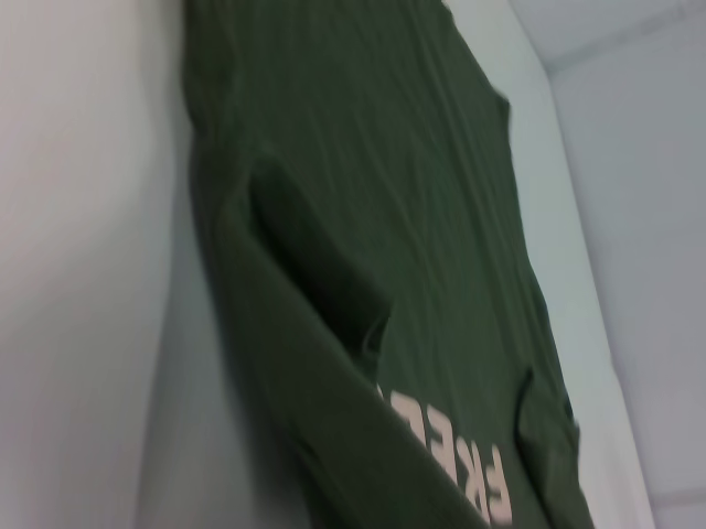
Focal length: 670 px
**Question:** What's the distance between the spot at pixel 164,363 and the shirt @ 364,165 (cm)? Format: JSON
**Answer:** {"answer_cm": 21.5}

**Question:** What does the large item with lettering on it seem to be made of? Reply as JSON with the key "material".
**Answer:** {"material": "fabric"}

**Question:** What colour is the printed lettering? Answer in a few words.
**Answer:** Pale pinkish white

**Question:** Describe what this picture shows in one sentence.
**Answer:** A slightly blurry close view of a dark green garment with pale printed letters, lying with some folds on a whitish surface.

